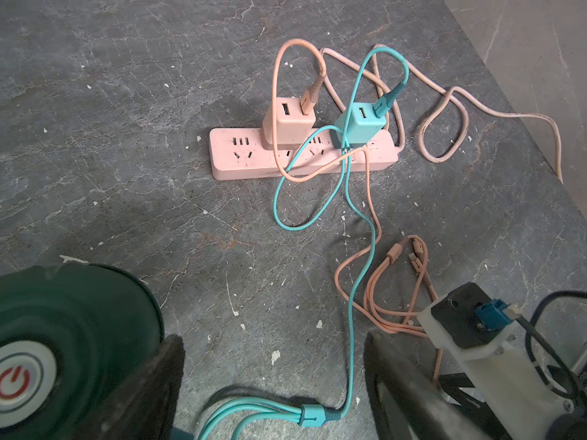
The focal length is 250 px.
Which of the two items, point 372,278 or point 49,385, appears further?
point 372,278

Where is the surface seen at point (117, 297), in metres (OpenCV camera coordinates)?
(-0.089, 0.036, 0.118)

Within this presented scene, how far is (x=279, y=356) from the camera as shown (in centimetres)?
22.9

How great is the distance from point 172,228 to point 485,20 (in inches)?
30.10

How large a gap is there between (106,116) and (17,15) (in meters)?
0.14

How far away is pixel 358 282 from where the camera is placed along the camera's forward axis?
0.28m

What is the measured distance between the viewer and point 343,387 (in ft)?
0.80

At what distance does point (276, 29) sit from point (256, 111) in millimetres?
145

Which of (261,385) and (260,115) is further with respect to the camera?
(260,115)

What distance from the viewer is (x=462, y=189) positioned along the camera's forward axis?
15.51 inches

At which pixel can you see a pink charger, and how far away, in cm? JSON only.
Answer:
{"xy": [288, 122], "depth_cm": 21.5}

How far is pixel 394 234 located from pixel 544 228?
1.020 feet

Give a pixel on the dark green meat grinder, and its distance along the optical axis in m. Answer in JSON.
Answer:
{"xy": [36, 343], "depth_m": 0.089}

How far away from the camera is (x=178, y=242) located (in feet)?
0.73

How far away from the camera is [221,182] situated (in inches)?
9.93

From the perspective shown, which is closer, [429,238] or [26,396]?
[26,396]

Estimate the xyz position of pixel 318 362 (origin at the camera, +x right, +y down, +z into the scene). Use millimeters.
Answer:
(22, 126, 242)

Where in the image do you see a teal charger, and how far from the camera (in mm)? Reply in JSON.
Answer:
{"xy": [361, 122], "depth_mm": 248}

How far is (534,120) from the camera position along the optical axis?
51.5 centimetres

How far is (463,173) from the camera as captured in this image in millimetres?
406
